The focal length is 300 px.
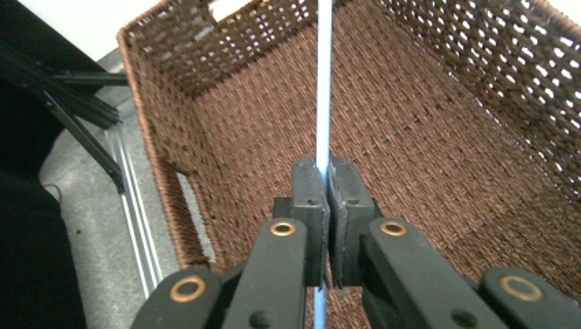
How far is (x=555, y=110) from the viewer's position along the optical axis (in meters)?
0.200

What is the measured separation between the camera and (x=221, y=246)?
0.780ft

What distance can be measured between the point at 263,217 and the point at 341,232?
0.730ft

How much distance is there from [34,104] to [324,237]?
138.2 centimetres

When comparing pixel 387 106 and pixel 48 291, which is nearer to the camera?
pixel 387 106

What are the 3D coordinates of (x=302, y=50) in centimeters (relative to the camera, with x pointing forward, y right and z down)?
(34.9, 1.3, -13.5)

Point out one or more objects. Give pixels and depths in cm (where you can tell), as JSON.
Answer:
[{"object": "wire", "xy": [325, 82]}, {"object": "woven basket floor", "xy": [425, 158], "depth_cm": 26.9}]

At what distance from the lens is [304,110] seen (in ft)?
1.055

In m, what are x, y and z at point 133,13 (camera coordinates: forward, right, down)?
(1.184, -0.631, -0.609)

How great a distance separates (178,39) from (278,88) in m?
0.116

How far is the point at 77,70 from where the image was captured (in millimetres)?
1064

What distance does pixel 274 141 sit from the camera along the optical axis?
1.049 ft

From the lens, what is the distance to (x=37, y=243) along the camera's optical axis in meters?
0.920

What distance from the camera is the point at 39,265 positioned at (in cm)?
88.8

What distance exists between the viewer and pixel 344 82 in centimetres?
31.8

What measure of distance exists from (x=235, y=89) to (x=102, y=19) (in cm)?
112.4

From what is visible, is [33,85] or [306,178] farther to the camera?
[33,85]

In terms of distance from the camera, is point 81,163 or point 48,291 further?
point 81,163
